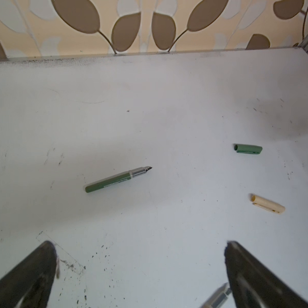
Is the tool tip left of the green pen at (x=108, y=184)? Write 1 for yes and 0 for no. 0
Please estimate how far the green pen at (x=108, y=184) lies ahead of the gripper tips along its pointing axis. 0.184 m along the approach axis.
